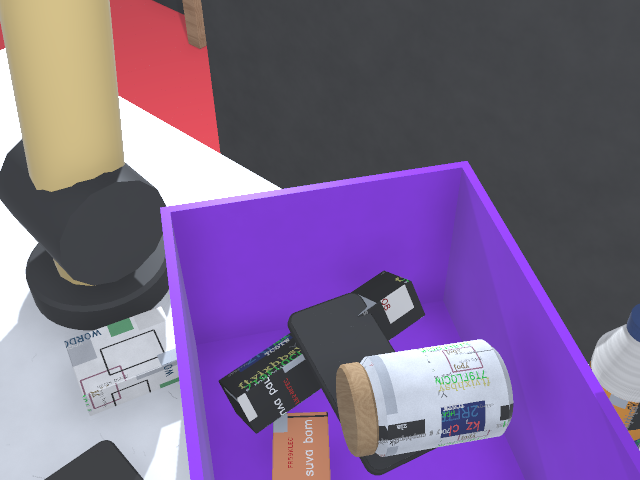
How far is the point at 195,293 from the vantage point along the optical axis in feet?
2.239

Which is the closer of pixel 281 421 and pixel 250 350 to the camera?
pixel 281 421

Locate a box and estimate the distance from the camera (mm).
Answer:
(124, 360), 683 mm

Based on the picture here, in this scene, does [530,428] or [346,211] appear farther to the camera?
[346,211]

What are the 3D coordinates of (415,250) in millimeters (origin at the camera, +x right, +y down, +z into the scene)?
(88, 10, 708)

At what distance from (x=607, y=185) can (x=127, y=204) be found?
65.5 centimetres

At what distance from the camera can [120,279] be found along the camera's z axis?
0.748 m

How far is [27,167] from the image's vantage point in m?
0.693

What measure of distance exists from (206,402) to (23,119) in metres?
0.286

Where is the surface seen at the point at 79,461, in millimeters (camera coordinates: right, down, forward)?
(-198, 182, 635)

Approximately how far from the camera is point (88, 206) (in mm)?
655

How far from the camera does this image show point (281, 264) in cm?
68.2

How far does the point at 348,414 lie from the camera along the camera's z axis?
54.1 cm

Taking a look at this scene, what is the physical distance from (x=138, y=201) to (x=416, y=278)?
26.8 centimetres

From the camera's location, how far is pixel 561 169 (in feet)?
3.503

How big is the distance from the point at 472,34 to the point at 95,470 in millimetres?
739

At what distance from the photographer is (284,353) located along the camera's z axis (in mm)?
629

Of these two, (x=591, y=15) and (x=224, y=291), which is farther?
(x=591, y=15)
